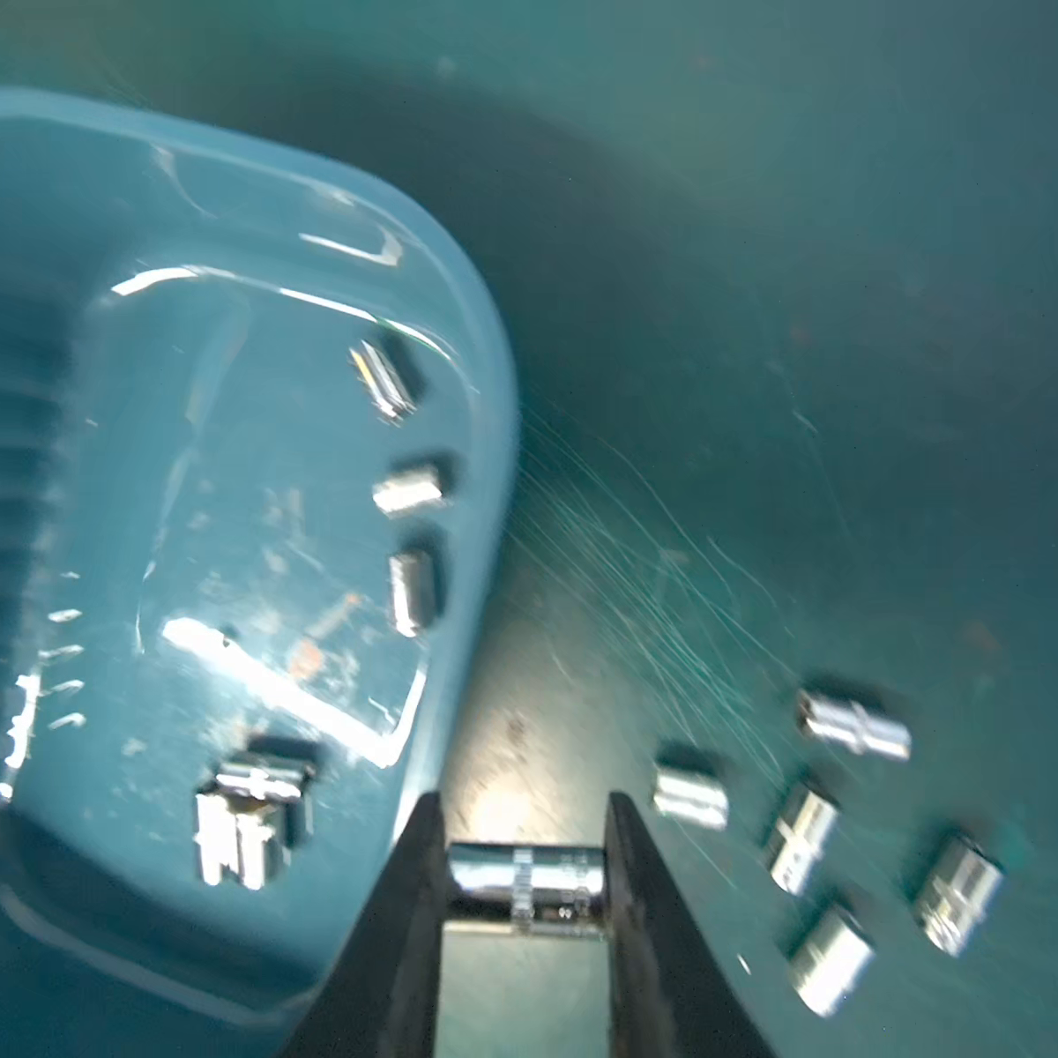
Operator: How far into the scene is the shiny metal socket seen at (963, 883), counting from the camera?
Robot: 16.2 cm
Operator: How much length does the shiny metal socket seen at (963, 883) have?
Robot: 2.8 cm
